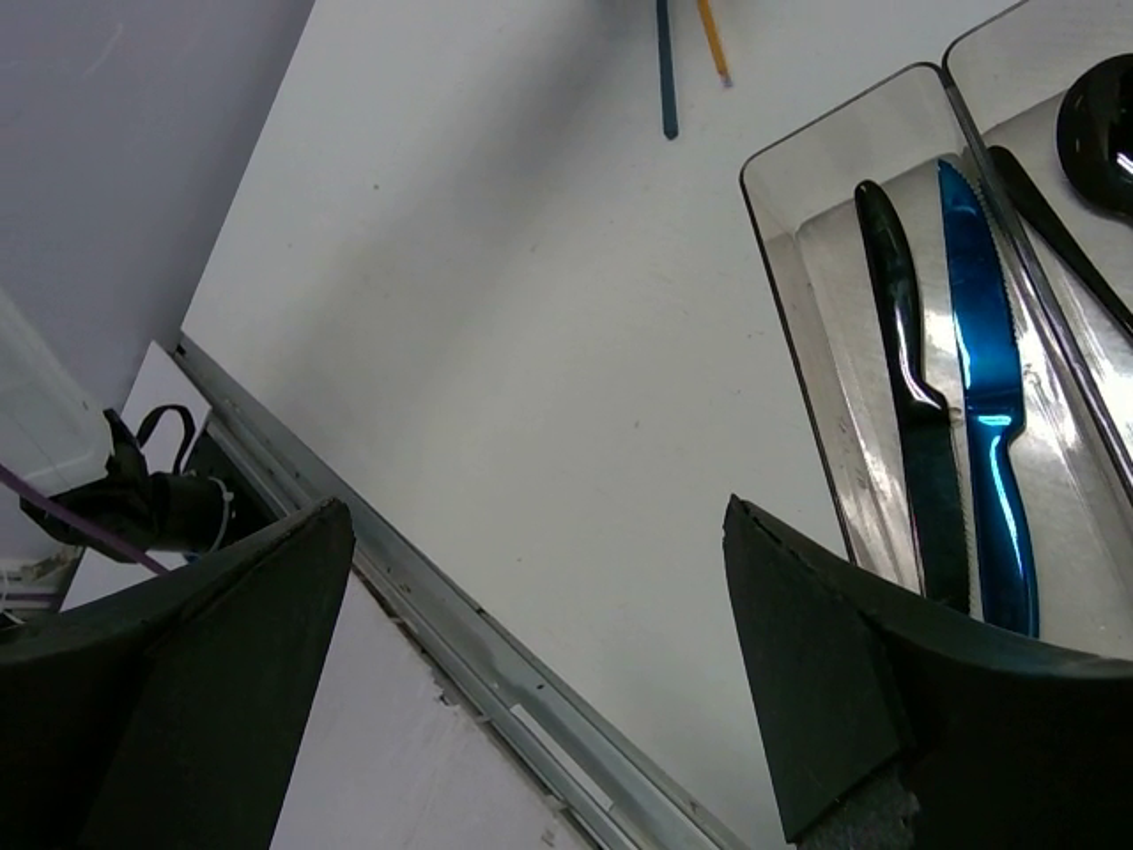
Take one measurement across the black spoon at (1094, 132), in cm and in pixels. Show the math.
True size ≈ 4.9 cm
Edge pixels: (1094, 68), (1094, 206)
Size in pixels = 206 - 68 = 138 px
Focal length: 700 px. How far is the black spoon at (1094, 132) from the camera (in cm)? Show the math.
Depth = focal length · true size / size in pixels = 700 · 4.9 / 138 = 24.9 cm
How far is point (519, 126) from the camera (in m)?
0.465
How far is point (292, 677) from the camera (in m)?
0.117
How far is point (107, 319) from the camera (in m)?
0.732
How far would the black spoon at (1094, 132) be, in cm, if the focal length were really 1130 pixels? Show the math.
Depth = focal length · true size / size in pixels = 1130 · 4.9 / 138 = 40.1 cm
